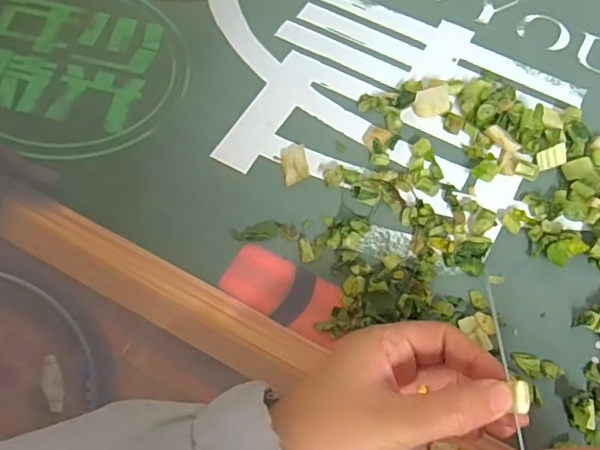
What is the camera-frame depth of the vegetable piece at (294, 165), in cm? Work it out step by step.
Opposite edges: (290, 145), (298, 183)
Real size parallel to the image plane ≈ 2.6 cm
Size in the image = √((298 - 290)² + (183 - 145)²) = 39 px
Focal length ≈ 550 px
Distance = focal length · real size / size in the image = 550 · 2.6 / 39 = 36.7 cm
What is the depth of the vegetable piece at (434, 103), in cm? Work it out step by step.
Opposite edges: (412, 103), (451, 103)
Real size parallel to the image plane ≈ 2.7 cm
Size in the image = 451 - 412 = 39 px
Distance = focal length · real size / size in the image = 550 · 2.7 / 39 = 38.1 cm
